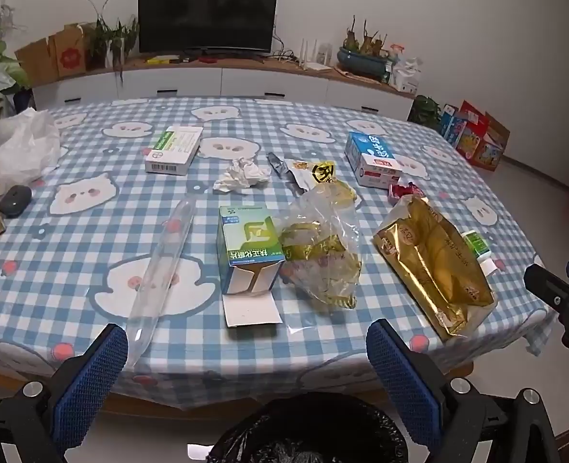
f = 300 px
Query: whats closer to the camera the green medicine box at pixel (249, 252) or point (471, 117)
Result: the green medicine box at pixel (249, 252)
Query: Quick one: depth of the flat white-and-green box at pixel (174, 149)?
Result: 40.1 centimetres
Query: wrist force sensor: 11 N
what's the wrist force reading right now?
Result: 11 N
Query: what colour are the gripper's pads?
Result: Blue
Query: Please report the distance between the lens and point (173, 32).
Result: 124.6 centimetres
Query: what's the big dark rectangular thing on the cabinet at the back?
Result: A TV or monitor screen
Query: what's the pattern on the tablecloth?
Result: It's a blue-and-white check with white cartoon animal faces on it.
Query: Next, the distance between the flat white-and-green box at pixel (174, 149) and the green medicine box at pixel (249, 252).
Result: 24.1 centimetres
